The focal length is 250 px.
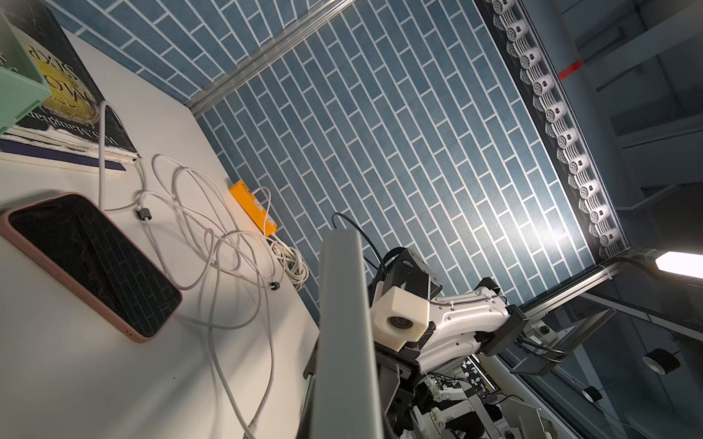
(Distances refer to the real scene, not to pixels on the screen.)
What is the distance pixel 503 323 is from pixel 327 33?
76.2 centimetres

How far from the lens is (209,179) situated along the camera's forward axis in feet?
1.696

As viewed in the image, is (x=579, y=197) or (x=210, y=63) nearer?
(x=210, y=63)

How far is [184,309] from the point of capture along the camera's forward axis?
308 millimetres

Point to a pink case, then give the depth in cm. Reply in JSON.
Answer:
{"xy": [78, 294], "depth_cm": 21.2}

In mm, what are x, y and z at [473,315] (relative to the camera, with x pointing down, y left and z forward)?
(124, -211, 400)

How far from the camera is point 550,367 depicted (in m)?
0.544

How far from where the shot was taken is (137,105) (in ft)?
1.433

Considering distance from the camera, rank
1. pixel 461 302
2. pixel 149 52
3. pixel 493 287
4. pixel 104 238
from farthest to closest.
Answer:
pixel 149 52
pixel 493 287
pixel 461 302
pixel 104 238

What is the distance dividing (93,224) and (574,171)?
3.279 ft

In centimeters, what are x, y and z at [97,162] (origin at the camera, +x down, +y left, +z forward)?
(-8.1, 29.4, 29.3)

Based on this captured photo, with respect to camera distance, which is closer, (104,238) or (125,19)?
(104,238)

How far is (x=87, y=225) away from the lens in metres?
0.236

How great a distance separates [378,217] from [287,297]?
327 millimetres

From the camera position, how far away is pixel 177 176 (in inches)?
16.90

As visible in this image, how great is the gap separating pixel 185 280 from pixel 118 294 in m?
0.099

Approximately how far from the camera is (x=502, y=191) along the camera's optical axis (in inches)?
27.46

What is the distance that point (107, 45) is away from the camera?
1.447 feet
